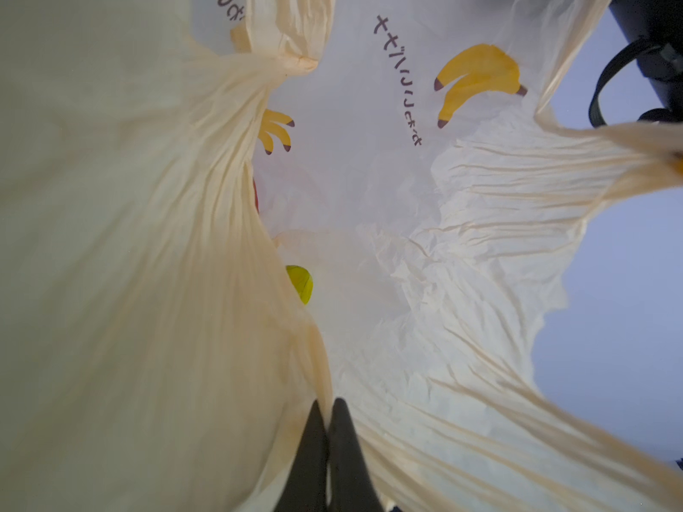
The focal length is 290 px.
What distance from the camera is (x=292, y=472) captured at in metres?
0.065

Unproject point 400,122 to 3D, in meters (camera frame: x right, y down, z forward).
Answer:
(0.036, -0.077, 0.178)

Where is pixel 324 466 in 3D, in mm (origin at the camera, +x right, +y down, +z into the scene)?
(-4, 47, 69)

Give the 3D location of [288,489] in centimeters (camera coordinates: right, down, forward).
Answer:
(-1.1, 4.6, 6.1)

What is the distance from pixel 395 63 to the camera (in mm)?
170

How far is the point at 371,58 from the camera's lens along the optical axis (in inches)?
6.72

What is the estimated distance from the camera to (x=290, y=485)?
0.062 m

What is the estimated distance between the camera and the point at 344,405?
0.297 ft

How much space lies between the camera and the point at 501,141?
15.7 centimetres

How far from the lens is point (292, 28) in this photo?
0.440ft

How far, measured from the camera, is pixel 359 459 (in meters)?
0.070

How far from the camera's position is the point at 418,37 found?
0.534 feet
